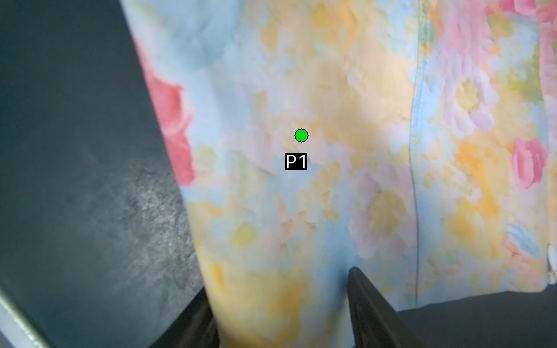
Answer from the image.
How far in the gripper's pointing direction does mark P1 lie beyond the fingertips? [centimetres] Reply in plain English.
Counting only the direction the gripper points, mark P1 is ahead of the jaw tips by 3.0 cm.
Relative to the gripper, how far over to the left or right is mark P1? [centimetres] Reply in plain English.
The left-right offset of mark P1 with respect to the end effector is 0.9 cm to the right.
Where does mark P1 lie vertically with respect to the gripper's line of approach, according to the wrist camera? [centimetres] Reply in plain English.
The vertical component of mark P1's offset from the gripper axis, in the wrist image, is 5.8 cm up.
